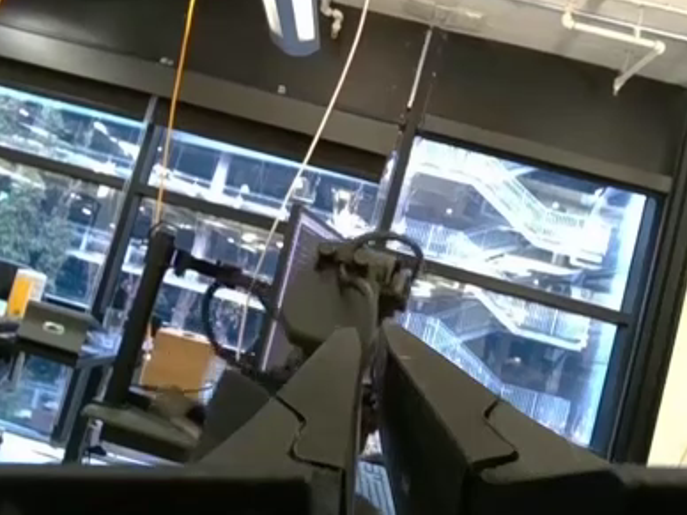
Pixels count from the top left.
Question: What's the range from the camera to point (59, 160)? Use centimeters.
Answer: 333 cm

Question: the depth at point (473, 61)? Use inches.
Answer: 131 in

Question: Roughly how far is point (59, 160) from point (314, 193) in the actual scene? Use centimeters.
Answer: 154 cm

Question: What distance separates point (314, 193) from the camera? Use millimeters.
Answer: 3372 mm

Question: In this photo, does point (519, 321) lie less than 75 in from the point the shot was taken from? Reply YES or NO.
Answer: NO

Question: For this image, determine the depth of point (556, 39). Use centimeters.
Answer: 315 cm

